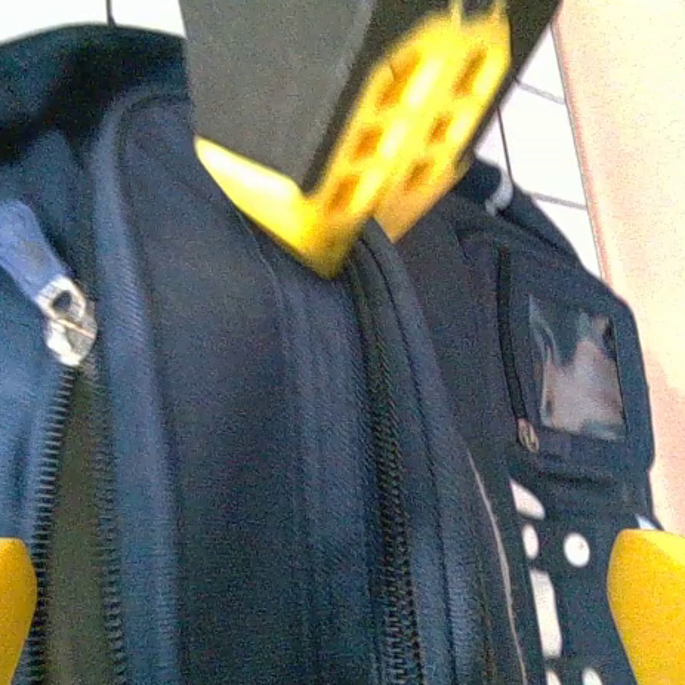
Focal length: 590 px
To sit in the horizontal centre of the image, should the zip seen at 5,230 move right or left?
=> right
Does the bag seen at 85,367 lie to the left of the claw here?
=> yes
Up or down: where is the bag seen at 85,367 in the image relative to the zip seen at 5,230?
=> down
